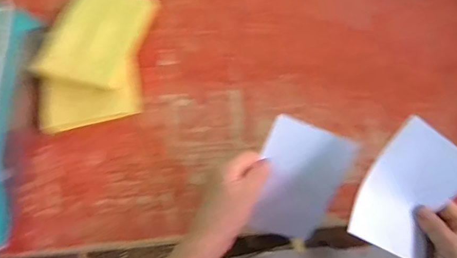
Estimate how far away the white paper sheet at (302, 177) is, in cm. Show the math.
Opposite edges: (309, 124), (266, 234)
True span ≈ 14.9 cm
Span in pixels = √((309 - 266)² + (234 - 124)²) = 118 px
Focal length ≈ 400 px
Depth = focal length × true span / span in pixels = 400 × 14.9 / 118 = 50.5 cm
